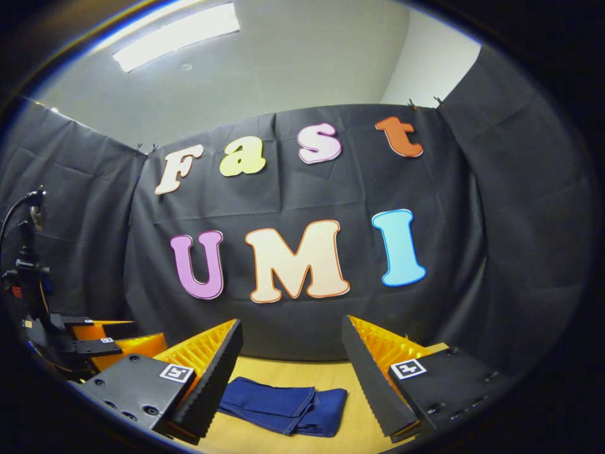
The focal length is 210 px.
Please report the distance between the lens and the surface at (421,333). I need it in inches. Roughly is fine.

22 inches.

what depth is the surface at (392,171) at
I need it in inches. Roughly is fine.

30 inches.

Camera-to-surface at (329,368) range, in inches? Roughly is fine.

23 inches.

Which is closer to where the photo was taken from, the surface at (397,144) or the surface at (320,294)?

The surface at (320,294).

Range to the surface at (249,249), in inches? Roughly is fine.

29 inches.

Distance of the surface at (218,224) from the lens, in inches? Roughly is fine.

30 inches.

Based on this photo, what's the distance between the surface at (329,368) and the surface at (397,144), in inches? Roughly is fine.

44 inches.

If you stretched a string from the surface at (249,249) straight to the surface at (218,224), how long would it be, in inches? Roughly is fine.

7 inches.

